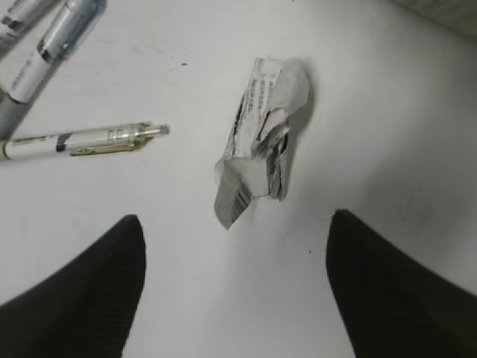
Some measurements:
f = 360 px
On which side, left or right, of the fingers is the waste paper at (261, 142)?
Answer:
right
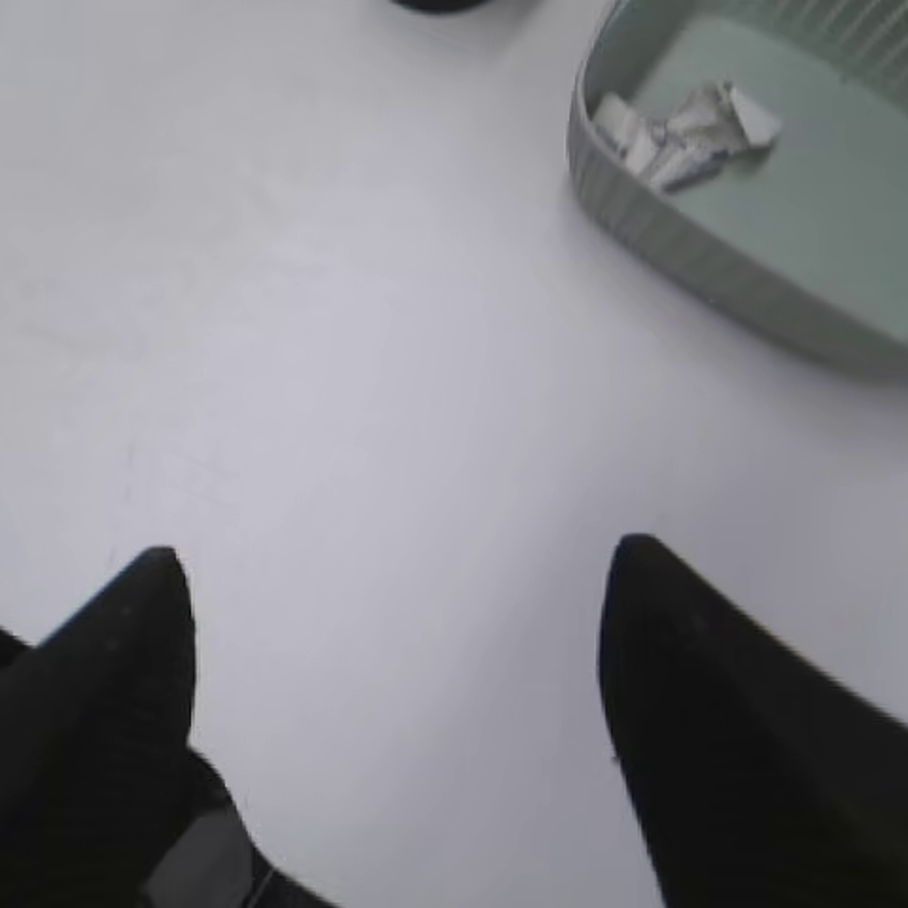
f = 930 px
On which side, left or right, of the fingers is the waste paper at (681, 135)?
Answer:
right
